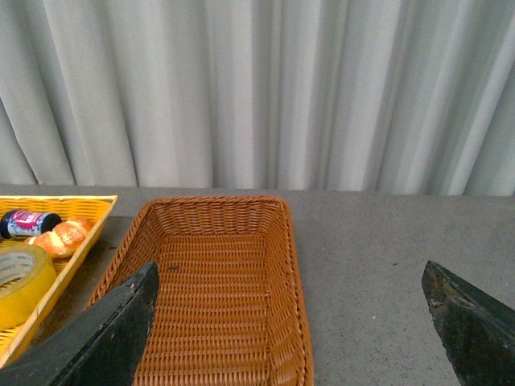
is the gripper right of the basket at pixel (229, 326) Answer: Yep.
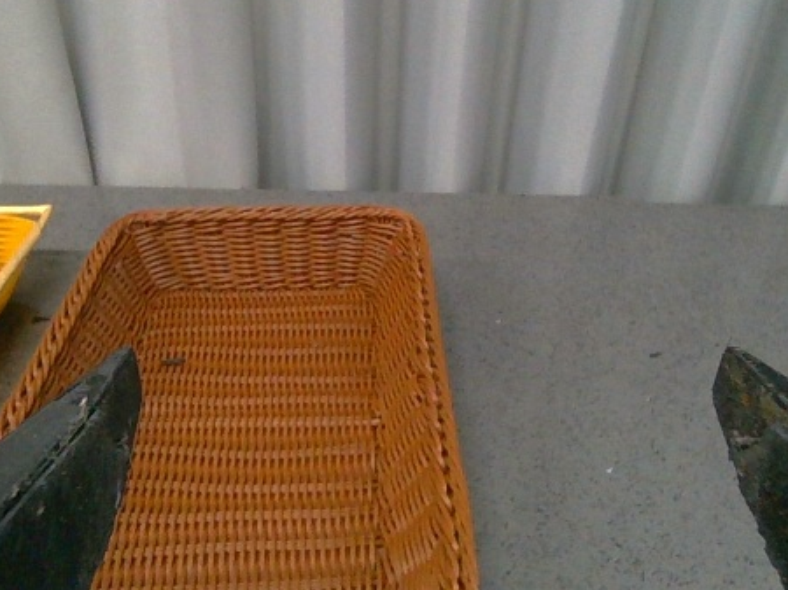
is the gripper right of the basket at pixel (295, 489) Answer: Yep.
